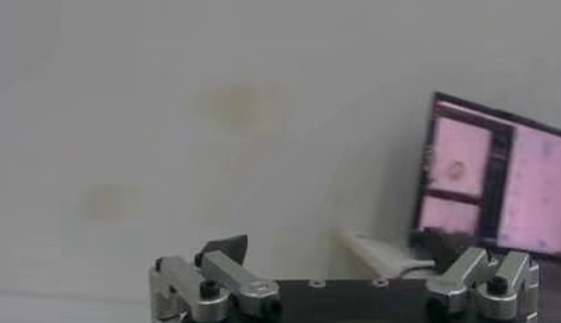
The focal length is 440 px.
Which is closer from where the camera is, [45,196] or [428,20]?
[45,196]

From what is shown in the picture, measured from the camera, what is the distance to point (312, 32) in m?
0.70

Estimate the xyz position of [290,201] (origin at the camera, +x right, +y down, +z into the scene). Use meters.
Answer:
(0.018, 0.065, 0.722)

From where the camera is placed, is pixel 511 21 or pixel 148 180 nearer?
pixel 148 180

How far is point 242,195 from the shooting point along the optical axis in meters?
0.70

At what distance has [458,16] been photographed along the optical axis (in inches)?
29.57

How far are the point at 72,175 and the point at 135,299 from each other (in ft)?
0.68

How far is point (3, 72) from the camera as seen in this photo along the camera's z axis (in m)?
0.62

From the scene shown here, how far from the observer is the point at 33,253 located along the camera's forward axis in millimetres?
653

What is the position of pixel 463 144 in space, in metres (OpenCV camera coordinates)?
(0.302, -0.027, 0.698)

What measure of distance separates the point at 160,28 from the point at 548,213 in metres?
0.73

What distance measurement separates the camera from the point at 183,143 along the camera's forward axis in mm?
680

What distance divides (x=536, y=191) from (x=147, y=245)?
2.180ft

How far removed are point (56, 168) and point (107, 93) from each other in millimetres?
127

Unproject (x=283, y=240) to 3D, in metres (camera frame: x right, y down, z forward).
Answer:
(0.007, 0.127, 0.726)

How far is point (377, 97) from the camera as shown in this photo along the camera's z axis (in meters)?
0.73

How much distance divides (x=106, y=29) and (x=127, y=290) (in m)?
0.38

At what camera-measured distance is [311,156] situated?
0.72m

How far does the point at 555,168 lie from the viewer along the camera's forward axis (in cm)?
76.4

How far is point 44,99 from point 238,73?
272 mm
